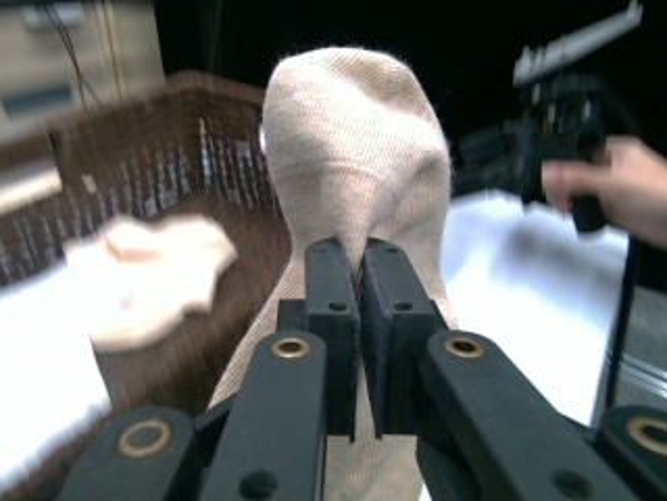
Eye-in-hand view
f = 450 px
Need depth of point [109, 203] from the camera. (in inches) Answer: 15.3 inches
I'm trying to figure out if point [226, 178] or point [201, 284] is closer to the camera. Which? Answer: point [201, 284]
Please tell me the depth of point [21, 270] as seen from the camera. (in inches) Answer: 13.3 inches
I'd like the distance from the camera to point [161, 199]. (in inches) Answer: 17.1 inches
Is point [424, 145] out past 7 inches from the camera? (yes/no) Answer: no
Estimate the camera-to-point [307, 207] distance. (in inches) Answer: 4.8 inches
